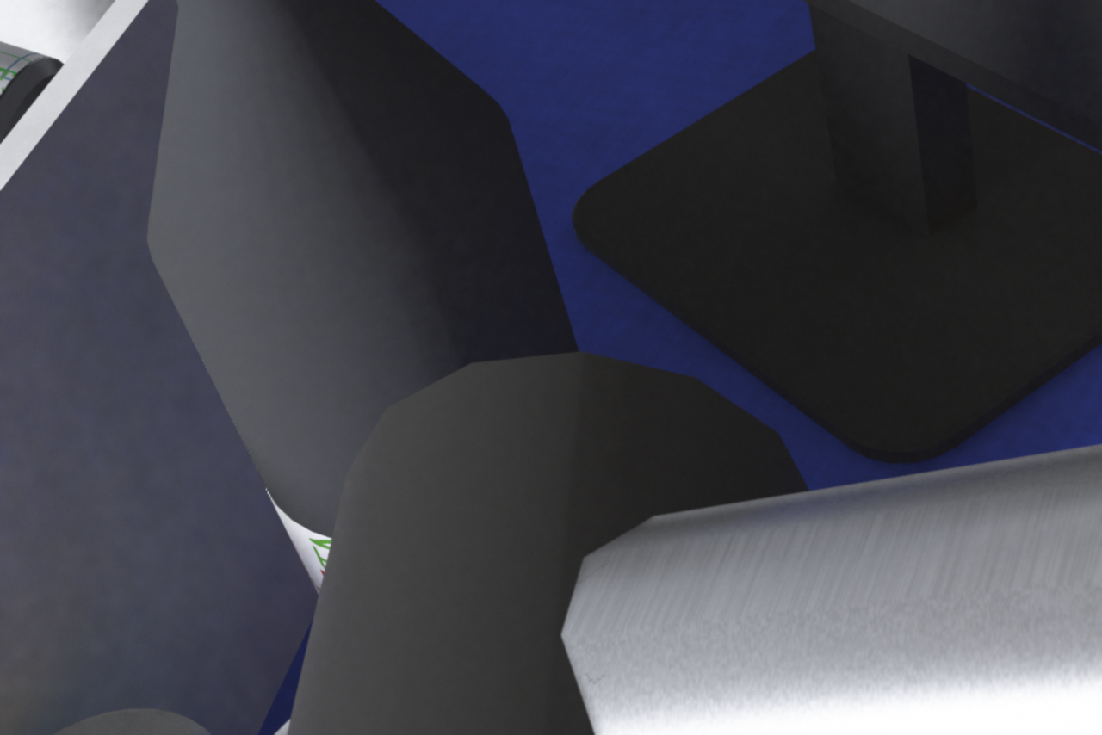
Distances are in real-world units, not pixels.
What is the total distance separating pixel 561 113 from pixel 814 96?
122 millimetres

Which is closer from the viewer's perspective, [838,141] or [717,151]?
[838,141]

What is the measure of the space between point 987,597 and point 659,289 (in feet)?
1.631

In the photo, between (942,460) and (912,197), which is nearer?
(942,460)

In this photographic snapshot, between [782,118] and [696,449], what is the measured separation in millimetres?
498

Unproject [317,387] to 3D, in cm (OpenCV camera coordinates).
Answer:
(-5.2, 0.4, 39.7)

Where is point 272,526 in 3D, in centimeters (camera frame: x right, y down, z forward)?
(-9.4, 5.4, 60.4)

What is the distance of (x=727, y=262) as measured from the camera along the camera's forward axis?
70.6 cm

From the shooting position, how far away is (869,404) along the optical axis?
24.86 inches

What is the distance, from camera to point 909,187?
68.1 cm

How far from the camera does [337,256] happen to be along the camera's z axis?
37.7 cm

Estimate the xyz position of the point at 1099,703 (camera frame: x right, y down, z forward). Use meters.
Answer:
(0.061, 0.037, 0.197)

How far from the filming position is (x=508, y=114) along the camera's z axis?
837mm

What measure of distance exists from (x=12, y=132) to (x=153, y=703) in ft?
0.581

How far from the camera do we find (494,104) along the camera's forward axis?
413 millimetres

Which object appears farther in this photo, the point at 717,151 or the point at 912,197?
the point at 717,151

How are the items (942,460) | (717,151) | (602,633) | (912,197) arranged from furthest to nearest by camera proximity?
(717,151), (912,197), (942,460), (602,633)

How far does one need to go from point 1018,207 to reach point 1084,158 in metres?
0.037

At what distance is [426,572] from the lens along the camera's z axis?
272mm

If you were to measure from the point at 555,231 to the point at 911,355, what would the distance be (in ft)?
0.598

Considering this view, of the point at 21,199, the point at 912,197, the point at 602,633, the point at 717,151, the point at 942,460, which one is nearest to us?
the point at 602,633

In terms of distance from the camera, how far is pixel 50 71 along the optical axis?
0.563 metres

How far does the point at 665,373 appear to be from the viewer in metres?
0.301
